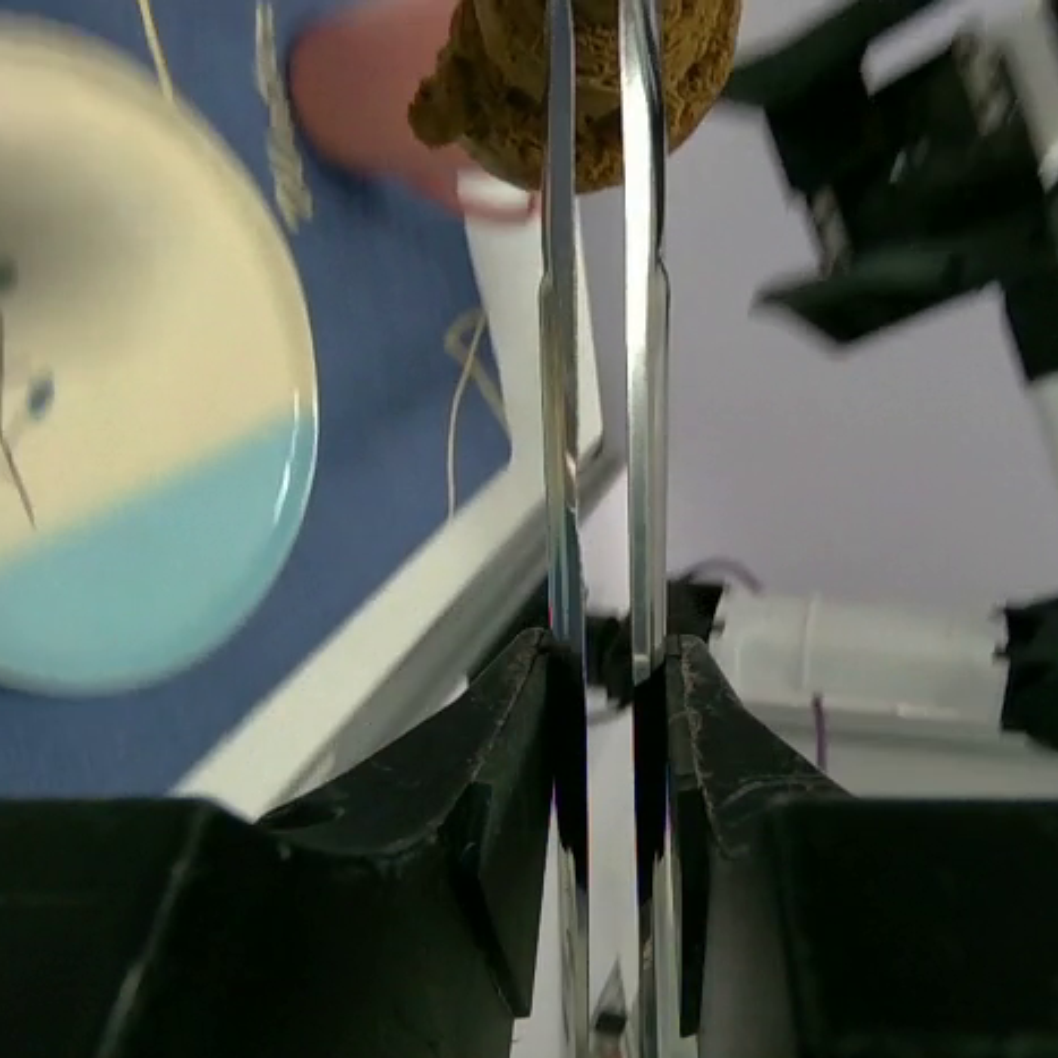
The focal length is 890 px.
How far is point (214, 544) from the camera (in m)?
0.352
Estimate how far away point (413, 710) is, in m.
0.527
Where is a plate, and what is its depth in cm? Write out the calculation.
Position in the image: (130, 397)
Opposite edges: (126, 60), (126, 689)
Apparent span = 689 − 60 = 629 px
True span ≈ 21.9 cm
Distance from the camera = focal length × true span / apparent span = 890 × 21.9 / 629 = 31.0 cm
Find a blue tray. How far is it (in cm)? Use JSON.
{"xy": [381, 259], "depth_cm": 46.2}
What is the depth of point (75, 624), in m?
0.293
